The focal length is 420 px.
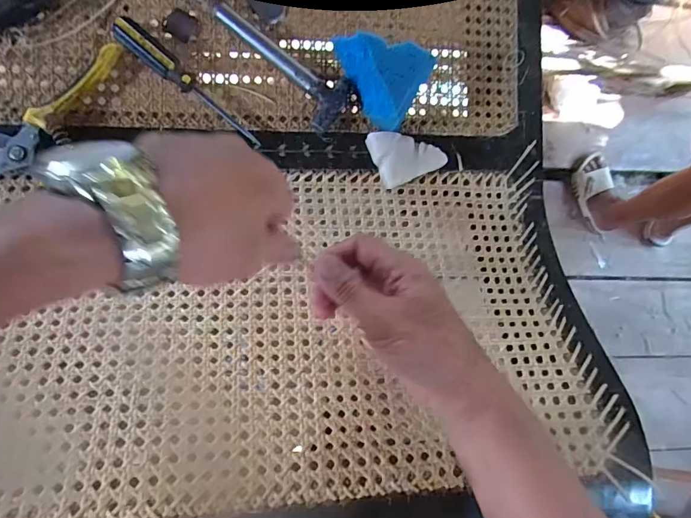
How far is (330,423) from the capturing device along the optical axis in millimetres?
336

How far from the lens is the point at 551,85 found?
1.327 meters

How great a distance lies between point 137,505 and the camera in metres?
0.290

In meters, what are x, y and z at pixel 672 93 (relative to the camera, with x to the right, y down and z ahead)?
(1.066, -0.541, 1.425)

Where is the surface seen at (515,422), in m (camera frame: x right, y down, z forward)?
(0.103, 0.099, 0.261)

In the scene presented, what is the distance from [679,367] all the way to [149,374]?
5.202 ft

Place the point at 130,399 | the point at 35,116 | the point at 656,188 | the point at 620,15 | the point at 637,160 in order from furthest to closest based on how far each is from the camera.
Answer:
1. the point at 637,160
2. the point at 620,15
3. the point at 656,188
4. the point at 35,116
5. the point at 130,399

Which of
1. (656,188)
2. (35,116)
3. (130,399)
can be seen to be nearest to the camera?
(130,399)

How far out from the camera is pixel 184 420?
321 mm

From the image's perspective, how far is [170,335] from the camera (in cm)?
34.7

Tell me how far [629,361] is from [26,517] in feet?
5.060

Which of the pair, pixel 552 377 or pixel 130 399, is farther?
pixel 552 377

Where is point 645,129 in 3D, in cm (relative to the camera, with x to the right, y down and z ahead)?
(96.2, -41.8, 140.1)

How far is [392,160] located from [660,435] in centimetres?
149.7

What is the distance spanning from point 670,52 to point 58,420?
1906 mm

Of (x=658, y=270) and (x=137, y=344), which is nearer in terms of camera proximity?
(x=137, y=344)

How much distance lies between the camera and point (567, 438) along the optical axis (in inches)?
14.09

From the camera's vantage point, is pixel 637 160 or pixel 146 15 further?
pixel 637 160

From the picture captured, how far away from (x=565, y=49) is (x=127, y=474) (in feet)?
4.963

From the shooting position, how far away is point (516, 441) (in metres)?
0.258

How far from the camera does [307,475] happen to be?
12.41 inches

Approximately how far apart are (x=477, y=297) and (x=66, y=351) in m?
0.366

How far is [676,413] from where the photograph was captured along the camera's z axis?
1.347m
